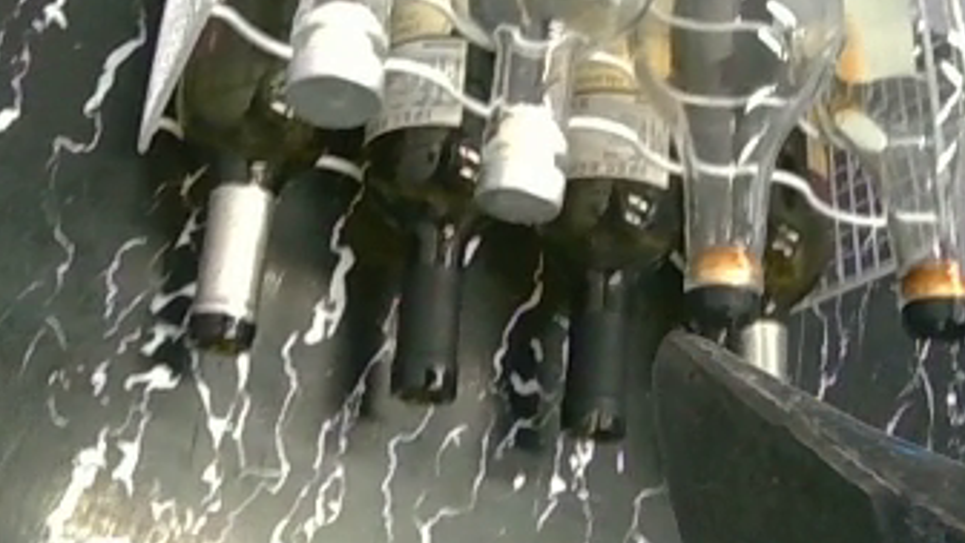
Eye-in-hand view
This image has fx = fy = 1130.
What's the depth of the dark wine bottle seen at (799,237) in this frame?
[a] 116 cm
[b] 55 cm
b
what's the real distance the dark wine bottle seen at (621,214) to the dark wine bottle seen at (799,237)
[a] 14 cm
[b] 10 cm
b
